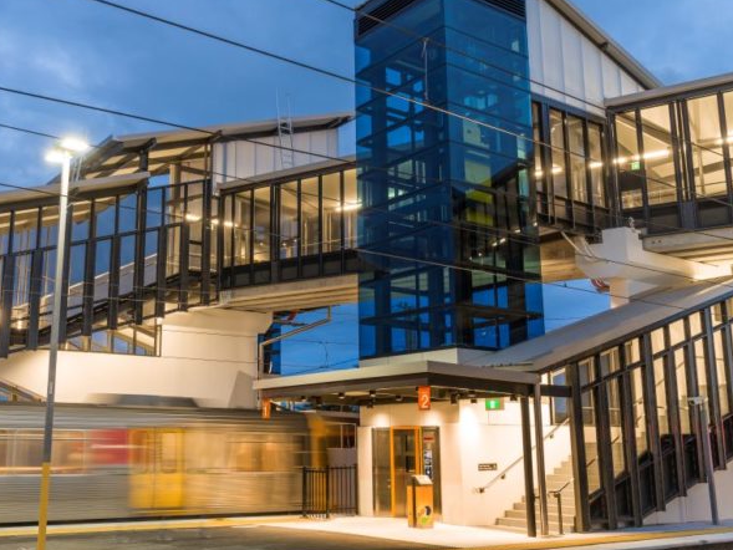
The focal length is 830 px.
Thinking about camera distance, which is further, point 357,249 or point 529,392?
point 357,249

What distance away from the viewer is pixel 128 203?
2647 cm

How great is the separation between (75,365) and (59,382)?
730 millimetres

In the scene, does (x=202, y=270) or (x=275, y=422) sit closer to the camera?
(x=275, y=422)

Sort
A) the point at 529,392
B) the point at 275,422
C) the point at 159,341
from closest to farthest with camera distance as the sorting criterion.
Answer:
1. the point at 529,392
2. the point at 275,422
3. the point at 159,341

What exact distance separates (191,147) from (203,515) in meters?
14.8

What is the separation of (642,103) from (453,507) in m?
14.5

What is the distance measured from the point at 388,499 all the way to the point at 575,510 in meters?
4.62

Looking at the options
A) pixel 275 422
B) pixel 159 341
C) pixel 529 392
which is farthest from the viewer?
pixel 159 341

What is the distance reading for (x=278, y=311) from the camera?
31.7 metres

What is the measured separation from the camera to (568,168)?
26.0 meters

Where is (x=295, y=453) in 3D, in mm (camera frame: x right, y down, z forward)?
(-1977, 4958, 22986)

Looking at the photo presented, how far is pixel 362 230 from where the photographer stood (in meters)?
25.3

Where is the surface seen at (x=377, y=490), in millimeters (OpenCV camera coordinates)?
(267, 5474, 21193)

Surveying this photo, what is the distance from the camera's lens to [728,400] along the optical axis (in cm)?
2181

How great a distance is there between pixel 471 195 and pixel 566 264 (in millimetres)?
5894

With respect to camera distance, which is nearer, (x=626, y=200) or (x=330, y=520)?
(x=330, y=520)

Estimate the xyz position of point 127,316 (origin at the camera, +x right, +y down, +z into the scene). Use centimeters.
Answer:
(-764, 134, 2600)

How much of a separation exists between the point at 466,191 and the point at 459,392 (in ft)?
23.3

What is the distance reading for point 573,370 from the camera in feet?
62.3

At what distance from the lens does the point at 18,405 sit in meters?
18.4

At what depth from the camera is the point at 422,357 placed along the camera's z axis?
22.7 meters

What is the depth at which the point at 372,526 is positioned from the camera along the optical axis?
18511mm
